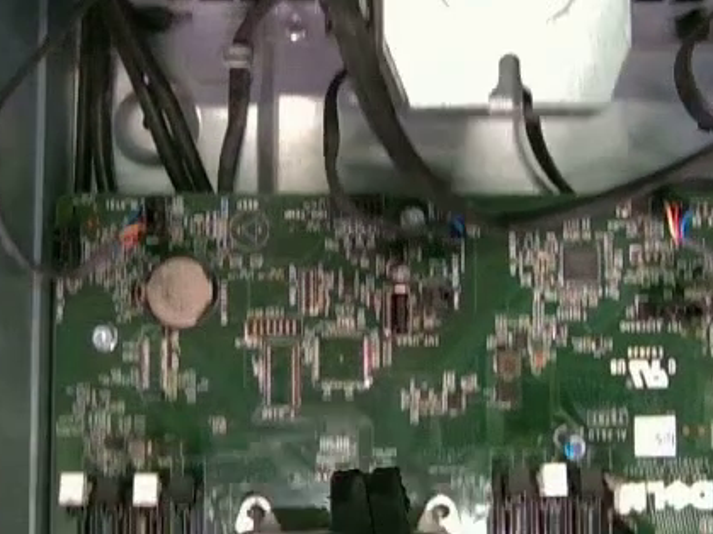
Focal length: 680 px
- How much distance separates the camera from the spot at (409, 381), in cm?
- roughly 21.1cm
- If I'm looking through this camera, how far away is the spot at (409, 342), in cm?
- roughly 21.1cm
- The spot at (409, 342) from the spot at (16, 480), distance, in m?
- roughly 0.120m
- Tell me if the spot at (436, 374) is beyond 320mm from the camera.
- no
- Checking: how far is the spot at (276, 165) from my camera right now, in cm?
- roughly 22.2cm
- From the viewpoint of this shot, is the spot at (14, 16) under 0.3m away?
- yes
